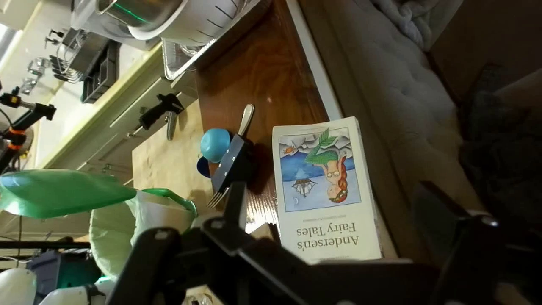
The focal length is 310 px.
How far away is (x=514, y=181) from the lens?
743 millimetres

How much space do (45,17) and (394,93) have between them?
188.0 centimetres

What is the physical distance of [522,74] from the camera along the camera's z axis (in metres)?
0.89

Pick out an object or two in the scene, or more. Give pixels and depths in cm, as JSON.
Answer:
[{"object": "fairy-tale book", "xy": [324, 178], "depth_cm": 44.5}, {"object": "bare counter", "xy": [262, 80], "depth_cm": 62.6}, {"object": "fork", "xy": [245, 120], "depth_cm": 61.9}]

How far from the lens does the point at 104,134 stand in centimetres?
185.3

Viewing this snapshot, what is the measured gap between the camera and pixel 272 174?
563 millimetres

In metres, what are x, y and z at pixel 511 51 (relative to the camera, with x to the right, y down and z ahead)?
(0.701, -0.302, 0.916)

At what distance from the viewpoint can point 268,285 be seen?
0.276 feet

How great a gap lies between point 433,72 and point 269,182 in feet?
2.63

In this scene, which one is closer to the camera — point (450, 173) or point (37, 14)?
point (450, 173)

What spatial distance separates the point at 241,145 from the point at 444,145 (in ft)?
1.92

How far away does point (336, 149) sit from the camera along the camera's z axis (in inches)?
17.85

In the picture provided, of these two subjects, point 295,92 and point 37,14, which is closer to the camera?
point 295,92

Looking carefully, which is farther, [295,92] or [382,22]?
[382,22]

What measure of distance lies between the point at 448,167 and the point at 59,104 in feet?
7.42

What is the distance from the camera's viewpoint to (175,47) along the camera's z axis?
2.498ft

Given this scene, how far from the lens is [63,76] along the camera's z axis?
187.4 centimetres

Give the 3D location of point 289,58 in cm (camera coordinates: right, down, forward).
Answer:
(3.1, -18.2, 59.1)
